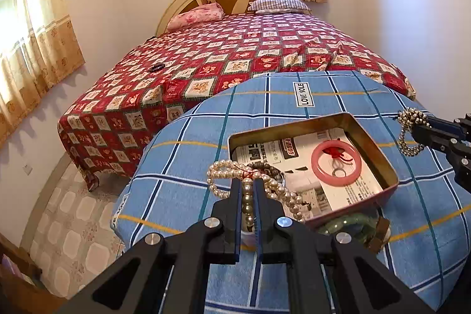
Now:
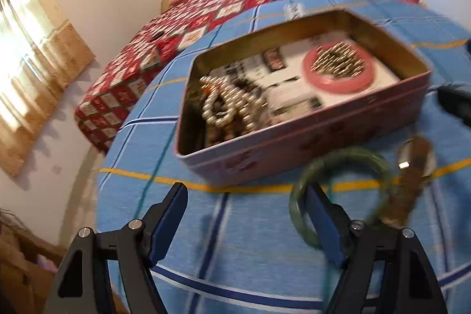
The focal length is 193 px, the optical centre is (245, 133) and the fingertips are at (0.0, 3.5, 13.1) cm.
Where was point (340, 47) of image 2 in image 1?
[341, 149]
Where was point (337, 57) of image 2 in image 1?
[337, 157]
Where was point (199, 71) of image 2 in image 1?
[230, 149]
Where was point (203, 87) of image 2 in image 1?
[240, 172]
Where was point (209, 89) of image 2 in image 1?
[247, 175]
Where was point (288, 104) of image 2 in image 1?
[299, 190]
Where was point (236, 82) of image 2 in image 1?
[260, 165]
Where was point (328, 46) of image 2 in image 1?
[330, 143]
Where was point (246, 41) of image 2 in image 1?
[271, 130]
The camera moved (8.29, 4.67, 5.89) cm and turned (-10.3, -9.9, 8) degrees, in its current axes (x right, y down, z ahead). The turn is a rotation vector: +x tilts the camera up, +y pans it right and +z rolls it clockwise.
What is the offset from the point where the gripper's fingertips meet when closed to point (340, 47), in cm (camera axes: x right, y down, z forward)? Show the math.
Match in image 1: (341, 149)
Lens distortion: too large to triangulate
Depth ~ 17.1 cm
Right of the camera ~ 10.1 cm
Down from the camera ~ -9.1 cm
From the fingertips = (right, down, depth) - fingertips = (10.1, -9.1, 17.1) - (0.0, 3.5, 13.1) = (10.1, -12.6, 4.0) cm
Would closing now pinch that exact spot? no
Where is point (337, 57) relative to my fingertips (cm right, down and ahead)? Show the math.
Match in image 1: (337, 157)
Lens distortion: too large to triangulate
Depth ~ 17.2 cm
Right of the camera ~ 9.5 cm
Down from the camera ~ -7.8 cm
From the fingertips = (right, down, depth) - fingertips = (9.5, -7.8, 17.2) - (0.0, 3.5, 13.1) = (9.5, -11.3, 4.1) cm
Would closing now pinch that exact spot? no
